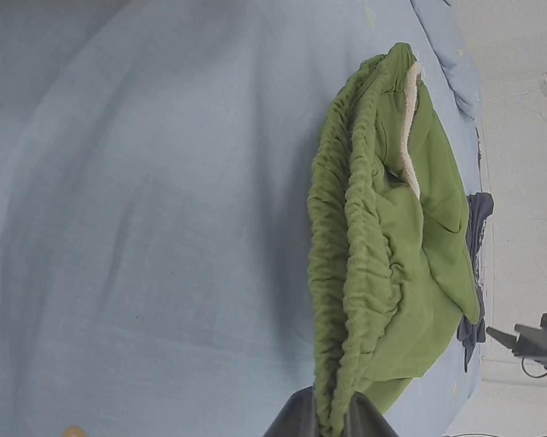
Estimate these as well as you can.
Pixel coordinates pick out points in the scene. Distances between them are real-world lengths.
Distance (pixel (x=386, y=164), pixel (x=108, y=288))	162 millimeters
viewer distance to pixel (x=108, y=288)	85 millimeters
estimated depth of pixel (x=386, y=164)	161 millimeters
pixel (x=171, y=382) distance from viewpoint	91 millimeters
